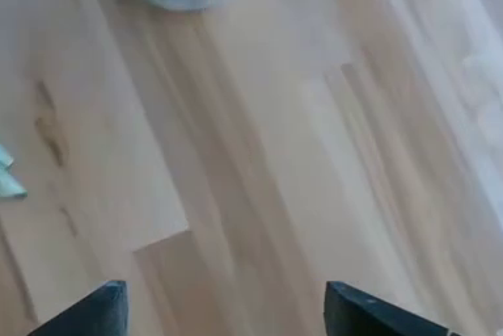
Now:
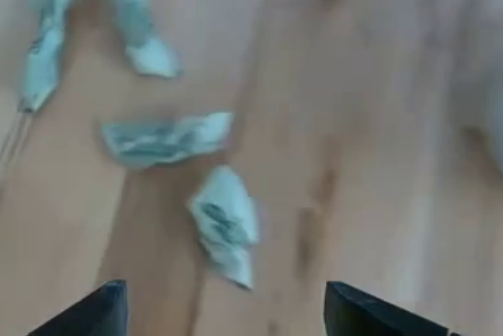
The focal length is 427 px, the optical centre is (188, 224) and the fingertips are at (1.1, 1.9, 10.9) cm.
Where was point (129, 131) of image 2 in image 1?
out of view
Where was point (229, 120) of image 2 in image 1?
out of view
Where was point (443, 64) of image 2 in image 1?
out of view
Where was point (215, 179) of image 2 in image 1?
out of view
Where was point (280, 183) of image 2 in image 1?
[7, 111]
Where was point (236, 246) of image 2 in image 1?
out of view
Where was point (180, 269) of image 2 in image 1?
out of view
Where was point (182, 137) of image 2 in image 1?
out of view
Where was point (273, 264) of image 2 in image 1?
[35, 167]
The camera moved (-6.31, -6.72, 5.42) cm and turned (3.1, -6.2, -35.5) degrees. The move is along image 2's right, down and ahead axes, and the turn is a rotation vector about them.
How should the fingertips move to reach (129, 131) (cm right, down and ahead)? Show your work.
In image 1: out of view, so can't triangulate
Depth by eye ~ 17.4 cm
Right of the camera = (x - centre x) * depth / focal length = (129 - 188) * 17.4 / 427 = -2.4 cm
Down from the camera = (y - centre y) * depth / focal length = (131 - 224) * 17.4 / 427 = -3.8 cm
Offset = (right, down, depth) - fingertips = (-2.4, -3.8, 17.4) - (1.1, 1.9, 10.9) = (-3.5, -5.7, 6.5) cm
Is that point where the fingertips would close? no
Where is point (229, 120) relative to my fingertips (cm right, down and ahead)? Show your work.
In image 1: out of view, so can't triangulate
Depth by eye ~ 18.5 cm
Right of the camera = (x - centre x) * depth / focal length = (229 - 188) * 18.5 / 427 = 1.8 cm
Down from the camera = (y - centre y) * depth / focal length = (120 - 224) * 18.5 / 427 = -4.5 cm
Offset = (right, down, depth) - fingertips = (1.8, -4.5, 18.5) - (1.1, 1.9, 10.9) = (0.7, -6.4, 7.6) cm
Is that point where the fingertips would close? no
